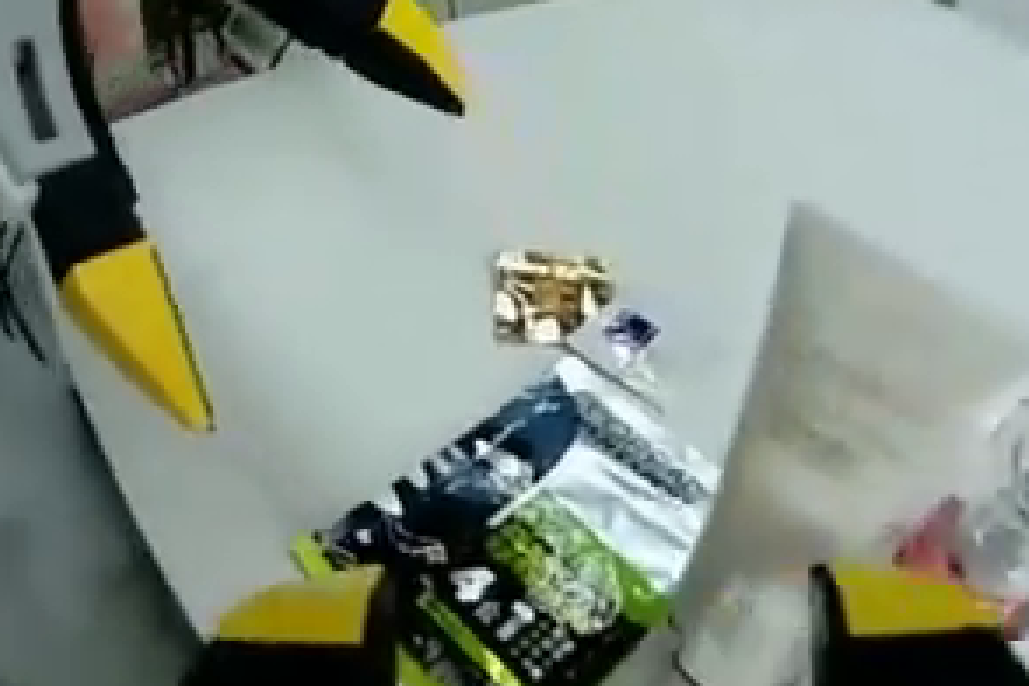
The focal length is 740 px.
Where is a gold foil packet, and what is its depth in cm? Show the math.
Pixel: (547, 292)
Edges: (495, 297), (610, 297)
Span in pixels = 610 - 495 = 115 px
True span ≈ 6.1 cm
Depth = focal length * true span / span in pixels = 740 * 6.1 / 115 = 39.3 cm
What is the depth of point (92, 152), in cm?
13.6
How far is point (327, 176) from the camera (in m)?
0.438
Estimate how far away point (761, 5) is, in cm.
83.2
